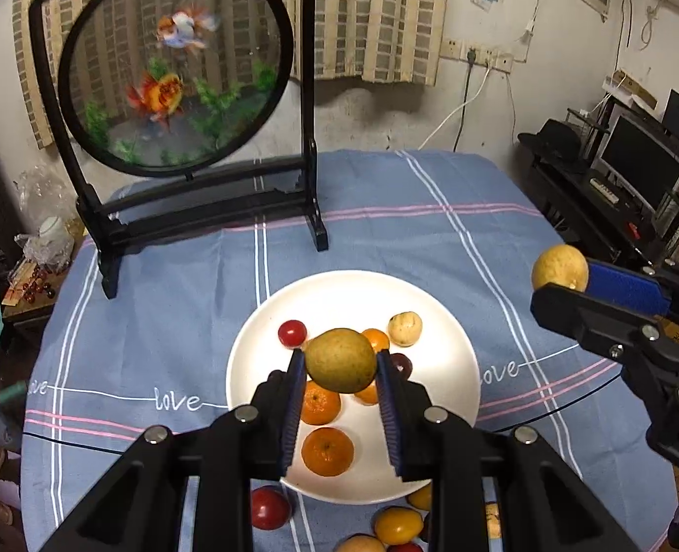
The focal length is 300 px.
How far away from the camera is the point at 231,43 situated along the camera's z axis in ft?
0.823

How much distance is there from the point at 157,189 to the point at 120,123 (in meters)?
0.113

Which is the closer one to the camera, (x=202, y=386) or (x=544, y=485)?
(x=544, y=485)

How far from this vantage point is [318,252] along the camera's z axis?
43.4 centimetres

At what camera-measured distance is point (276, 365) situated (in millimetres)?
307

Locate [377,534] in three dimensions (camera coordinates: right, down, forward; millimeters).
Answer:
(33, 222, 188)

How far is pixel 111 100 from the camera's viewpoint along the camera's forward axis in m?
0.238

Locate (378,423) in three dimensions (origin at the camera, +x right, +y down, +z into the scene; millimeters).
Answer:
(39, 145, 272)

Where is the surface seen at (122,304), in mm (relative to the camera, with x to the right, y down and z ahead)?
(-310, 40, 352)

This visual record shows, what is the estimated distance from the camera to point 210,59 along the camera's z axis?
0.845 ft

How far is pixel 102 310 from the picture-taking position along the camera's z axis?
1.111 feet

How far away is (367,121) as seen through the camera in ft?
3.310

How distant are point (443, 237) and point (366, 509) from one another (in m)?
0.378

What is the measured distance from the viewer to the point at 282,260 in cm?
42.1

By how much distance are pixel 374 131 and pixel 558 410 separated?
41.53 inches

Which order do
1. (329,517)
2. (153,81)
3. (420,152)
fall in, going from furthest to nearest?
(420,152) → (153,81) → (329,517)

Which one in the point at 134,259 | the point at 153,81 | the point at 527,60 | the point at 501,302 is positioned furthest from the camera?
the point at 527,60

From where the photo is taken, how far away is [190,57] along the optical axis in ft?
0.806

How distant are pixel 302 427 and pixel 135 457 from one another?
0.793 ft

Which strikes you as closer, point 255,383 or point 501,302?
point 255,383

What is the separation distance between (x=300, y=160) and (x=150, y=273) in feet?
0.905

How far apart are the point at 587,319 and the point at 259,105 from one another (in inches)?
14.99

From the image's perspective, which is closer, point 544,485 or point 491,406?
point 544,485
